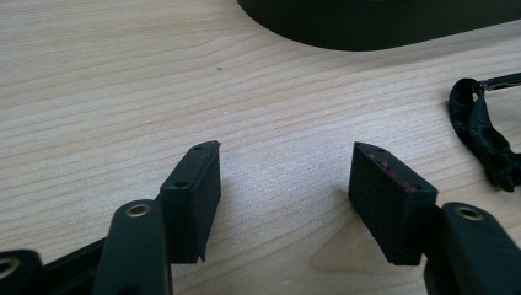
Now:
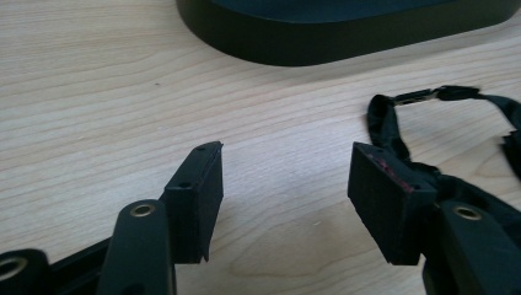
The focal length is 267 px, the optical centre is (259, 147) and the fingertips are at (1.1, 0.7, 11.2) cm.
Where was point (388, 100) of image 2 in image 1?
[479, 84]
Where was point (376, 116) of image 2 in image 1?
[461, 102]
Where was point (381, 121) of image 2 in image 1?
[470, 107]
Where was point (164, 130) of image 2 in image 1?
[229, 115]
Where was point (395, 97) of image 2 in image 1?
[486, 81]
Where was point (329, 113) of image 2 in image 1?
[405, 100]
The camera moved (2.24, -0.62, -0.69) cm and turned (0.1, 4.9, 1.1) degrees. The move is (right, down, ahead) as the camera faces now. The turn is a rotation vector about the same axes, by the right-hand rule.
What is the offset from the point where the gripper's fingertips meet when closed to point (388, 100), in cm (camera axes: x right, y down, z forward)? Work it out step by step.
In image 1: (479, 84)
Lens distortion: small
Corrected for the turn = (479, 84) rotated by (-0.1, -4.9, -1.1) degrees = (442, 85)
Shift in x = 442 - 388 = 54 px
Pixels from centre = 442 - 259 = 183 px
Depth = (focal length * move right - pixels from centre * move ahead) / shift = (267 * 2.24 - 183 * (-0.69)) / 54 = (598.08 - (-126.27)) / 54 = 724.35 / 54 = 13.4 cm
Right of the camera = (x - centre x) * depth / focal length = (388 - 259) * 13.4 / 267 = 6.5 cm
Down from the camera = (y - centre y) * depth / focal length = (100 - 147) * 13.4 / 267 = -2.4 cm
Offset = (right, down, depth) - fingertips = (6.5, -2.4, 13.4) - (1.1, 0.7, 11.2) = (5.4, -3.1, 2.2) cm
If I closed now, would that point be between the fingertips? no
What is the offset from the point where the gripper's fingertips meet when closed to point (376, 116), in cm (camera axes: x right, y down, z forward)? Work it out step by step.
In image 1: (461, 102)
Lens distortion: small
Corrected for the turn = (461, 102) rotated by (-0.1, -4.9, -1.1) degrees = (426, 102)
Shift in x = 426 - 376 = 50 px
Pixels from centre = 426 - 259 = 167 px
Depth = (focal length * move right - pixels from centre * move ahead) / shift = (267 * 2.24 - 167 * (-0.69)) / 50 = (598.08 - (-115.23)) / 50 = 713.31 / 50 = 14.3 cm
Right of the camera = (x - centre x) * depth / focal length = (376 - 259) * 14.3 / 267 = 6.3 cm
Down from the camera = (y - centre y) * depth / focal length = (116 - 147) * 14.3 / 267 = -1.7 cm
Offset = (right, down, depth) - fingertips = (6.3, -1.7, 14.3) - (1.1, 0.7, 11.2) = (5.2, -2.4, 3.1) cm
If I closed now, would that point be between the fingertips? no
